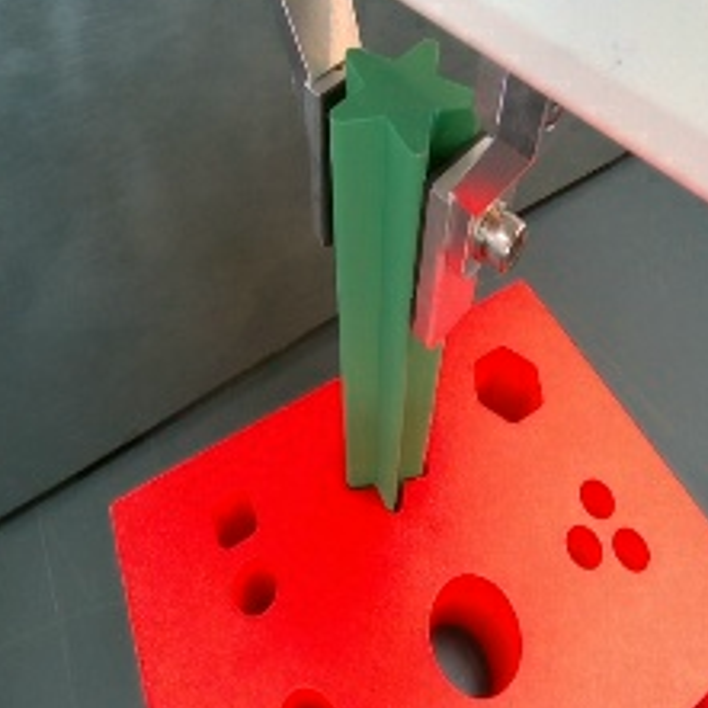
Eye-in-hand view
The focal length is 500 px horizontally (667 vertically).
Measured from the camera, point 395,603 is 7.8 inches away.
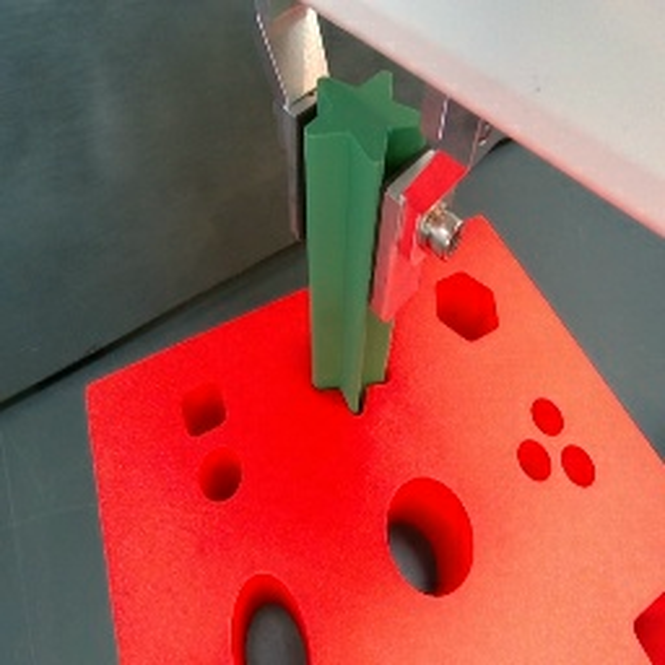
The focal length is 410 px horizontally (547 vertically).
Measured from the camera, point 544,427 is 7.7 inches away.
